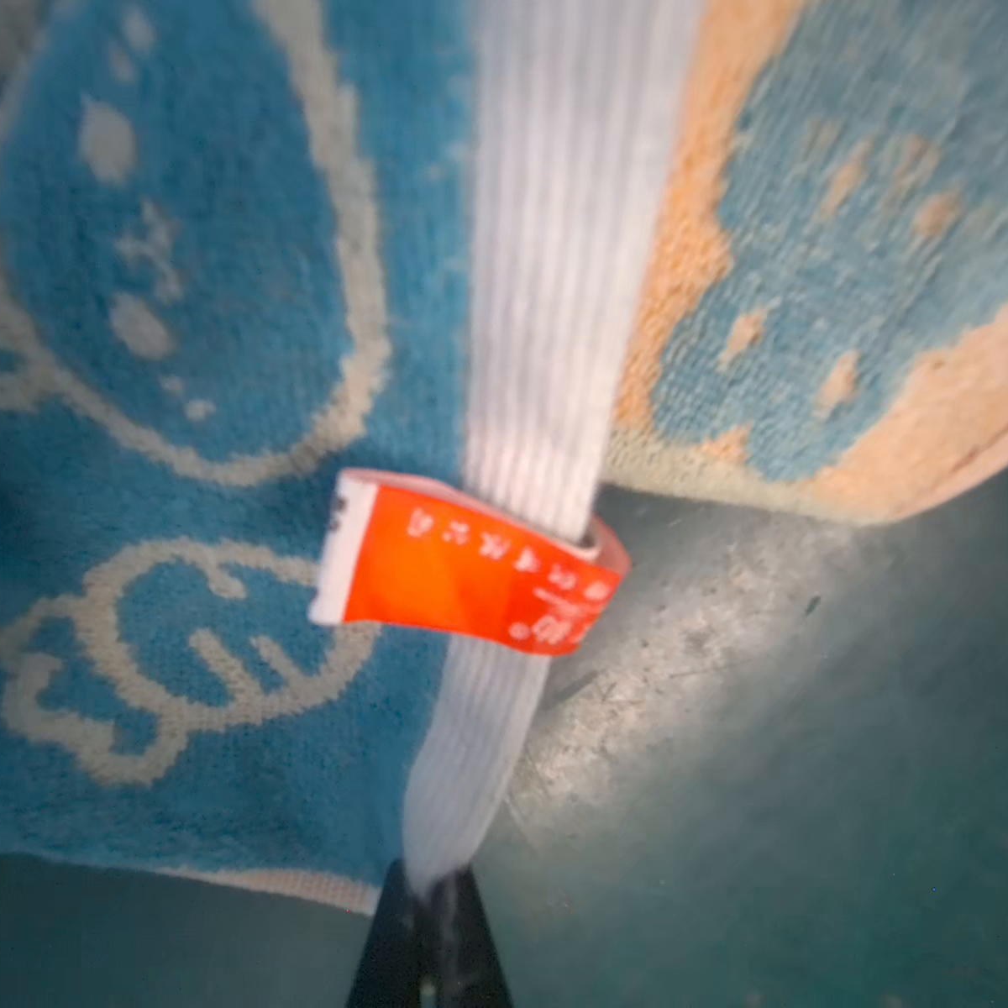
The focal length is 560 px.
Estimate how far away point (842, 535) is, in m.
0.105
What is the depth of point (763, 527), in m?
0.105
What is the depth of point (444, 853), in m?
0.087
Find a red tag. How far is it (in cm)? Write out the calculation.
Location: (464, 573)
Edges: (461, 636), (484, 503)
Apparent size = sqrt((484 - 461)**2 + (636 - 503)**2) = 135 px
Physical size ~ 1.9 cm
Distance = focal length * physical size / apparent size = 560 * 1.9 / 135 = 7.9 cm
